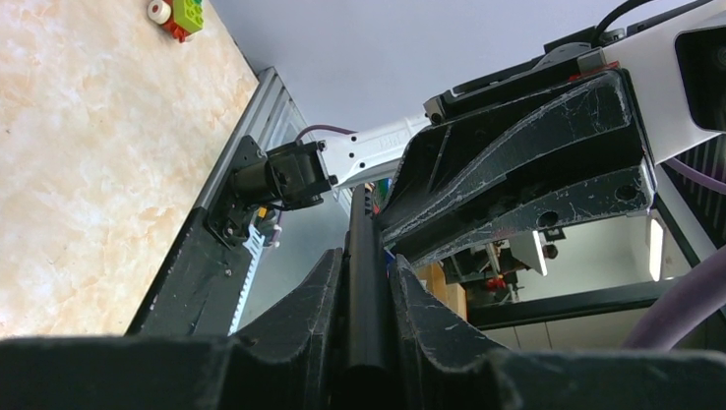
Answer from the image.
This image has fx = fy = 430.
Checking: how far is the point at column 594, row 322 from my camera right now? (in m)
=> The point at column 594, row 322 appears at a camera distance of 4.105 m.
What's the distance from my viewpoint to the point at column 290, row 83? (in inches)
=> The camera sees the point at column 290, row 83 at a depth of 33.5 in.
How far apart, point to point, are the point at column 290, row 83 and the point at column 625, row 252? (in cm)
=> distance from the point at column 290, row 83 to the point at column 625, row 252 is roughly 468.7 cm
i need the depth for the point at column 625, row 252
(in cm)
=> The point at column 625, row 252 appears at a camera distance of 444.5 cm.
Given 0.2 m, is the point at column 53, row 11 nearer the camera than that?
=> No
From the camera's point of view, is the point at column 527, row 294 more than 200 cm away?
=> Yes
